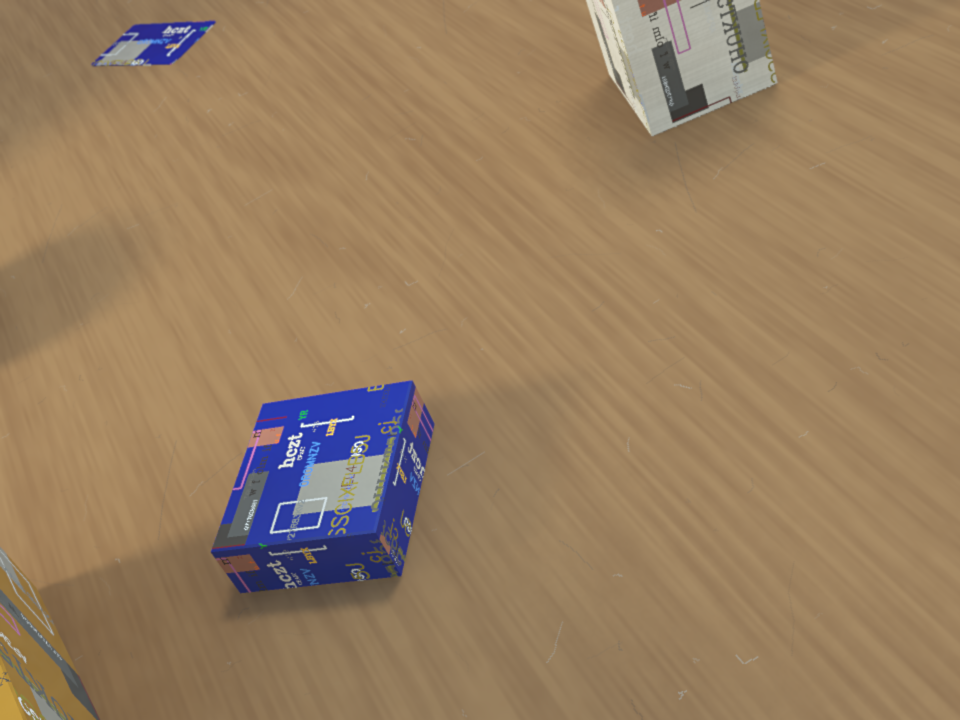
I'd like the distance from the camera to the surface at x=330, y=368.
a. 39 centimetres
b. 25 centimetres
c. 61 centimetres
c
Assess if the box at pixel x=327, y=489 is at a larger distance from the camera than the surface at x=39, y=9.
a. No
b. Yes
a
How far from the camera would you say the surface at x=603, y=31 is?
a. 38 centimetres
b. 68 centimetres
b
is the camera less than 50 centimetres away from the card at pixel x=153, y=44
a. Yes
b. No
b
